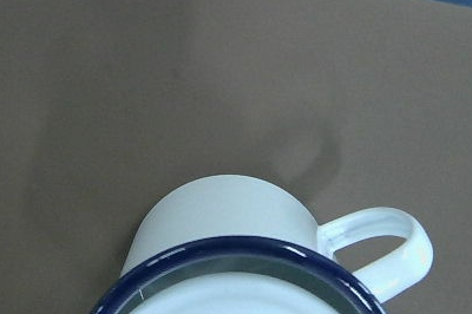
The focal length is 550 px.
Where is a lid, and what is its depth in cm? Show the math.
Location: (247, 305)
Opposite edges: (97, 304), (379, 304)
Size in the image = 379 − 97 = 282 px
Real size ≈ 9.3 cm
Distance from the camera = focal length × real size / size in the image = 550 × 9.3 / 282 = 18.1 cm
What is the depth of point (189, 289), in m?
0.173
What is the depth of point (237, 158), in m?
0.275
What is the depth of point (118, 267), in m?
0.277
